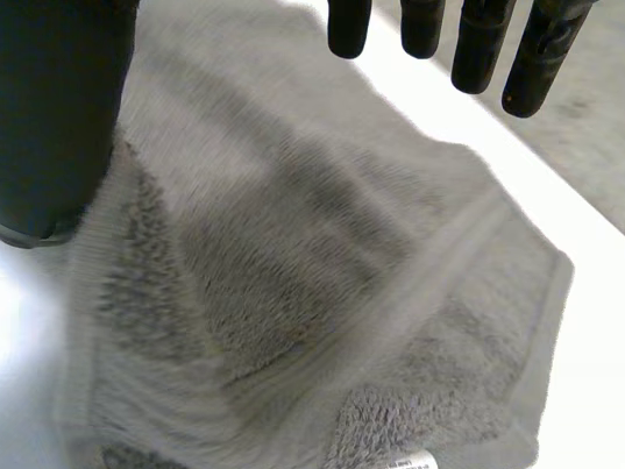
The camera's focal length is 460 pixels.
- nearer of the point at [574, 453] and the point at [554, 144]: point at [574, 453]
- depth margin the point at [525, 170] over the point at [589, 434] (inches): 10.2
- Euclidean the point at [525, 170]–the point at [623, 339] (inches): 8.8
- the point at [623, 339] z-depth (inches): 13.8
